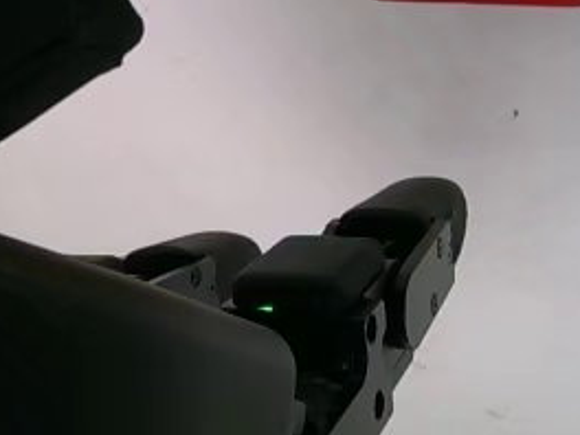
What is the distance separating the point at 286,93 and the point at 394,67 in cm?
4.7

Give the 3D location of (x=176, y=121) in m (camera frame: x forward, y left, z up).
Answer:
(0.358, 0.048, 0.040)

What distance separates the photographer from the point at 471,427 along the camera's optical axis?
517mm

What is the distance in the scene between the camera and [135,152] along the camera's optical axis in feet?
1.276

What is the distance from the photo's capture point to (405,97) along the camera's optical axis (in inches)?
11.87

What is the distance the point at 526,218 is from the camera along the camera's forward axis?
336mm

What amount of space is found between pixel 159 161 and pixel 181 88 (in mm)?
57

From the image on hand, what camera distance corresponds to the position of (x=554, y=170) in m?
0.308

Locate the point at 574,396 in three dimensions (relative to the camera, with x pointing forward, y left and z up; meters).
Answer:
(0.440, -0.137, -0.085)

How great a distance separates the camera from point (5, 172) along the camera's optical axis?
45.2 cm

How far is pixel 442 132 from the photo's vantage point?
309 millimetres

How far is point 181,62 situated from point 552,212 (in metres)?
0.149

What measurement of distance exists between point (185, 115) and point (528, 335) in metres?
0.186

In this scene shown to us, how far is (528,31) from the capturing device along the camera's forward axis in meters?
0.260

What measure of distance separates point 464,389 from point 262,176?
7.31 inches

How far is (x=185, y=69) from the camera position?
328 millimetres

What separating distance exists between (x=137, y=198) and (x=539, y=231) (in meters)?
0.190

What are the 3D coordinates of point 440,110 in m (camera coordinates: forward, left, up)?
(0.301, -0.051, 0.037)
